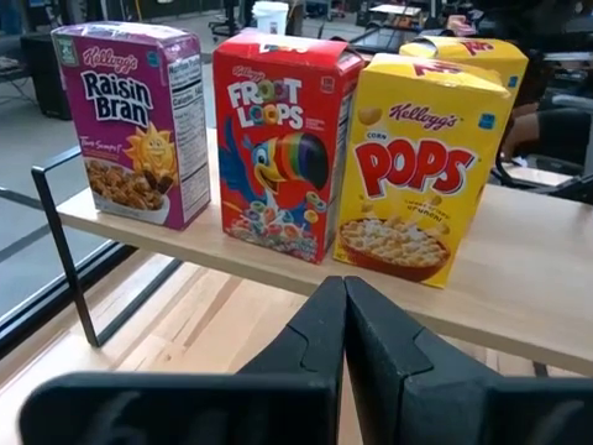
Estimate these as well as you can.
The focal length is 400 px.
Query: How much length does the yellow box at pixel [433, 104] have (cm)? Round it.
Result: 12 centimetres
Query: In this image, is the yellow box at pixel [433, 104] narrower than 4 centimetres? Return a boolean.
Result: false
